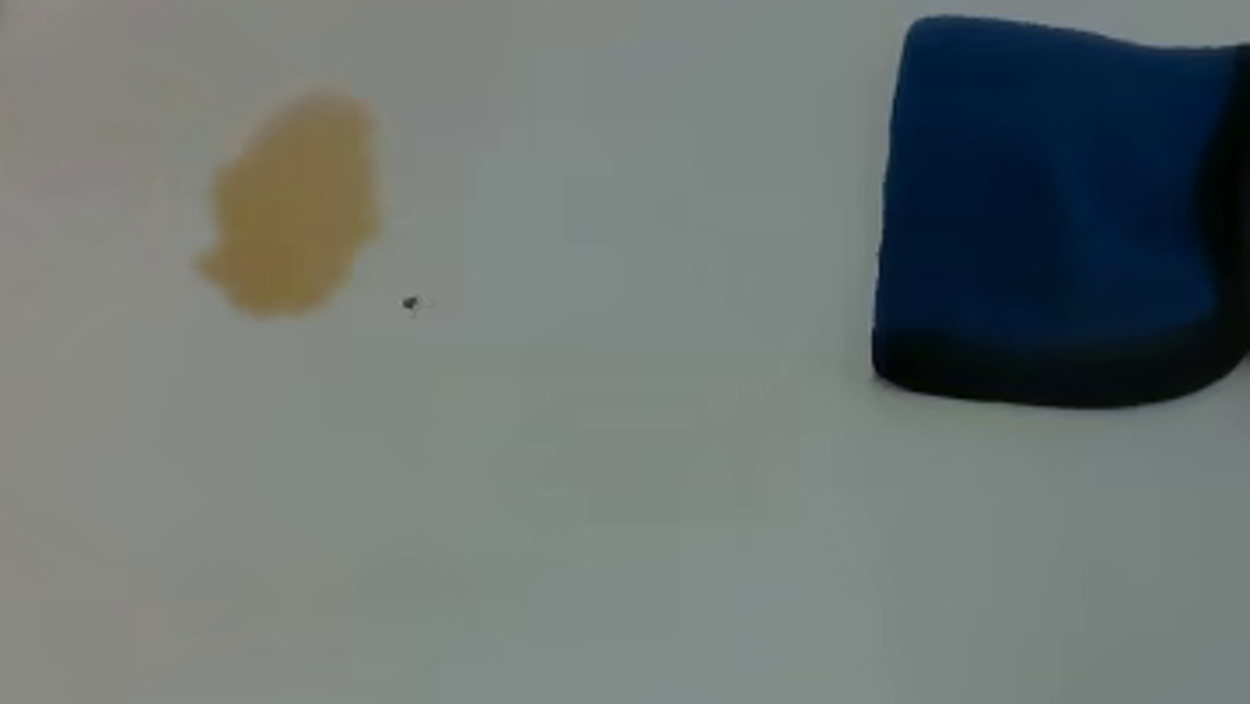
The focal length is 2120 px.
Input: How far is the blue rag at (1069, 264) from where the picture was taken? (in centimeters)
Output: 58 cm
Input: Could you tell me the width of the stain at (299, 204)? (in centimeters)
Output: 7 cm
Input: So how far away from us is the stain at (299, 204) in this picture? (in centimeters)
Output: 61 cm
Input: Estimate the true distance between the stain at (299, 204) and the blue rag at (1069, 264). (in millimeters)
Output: 218 mm
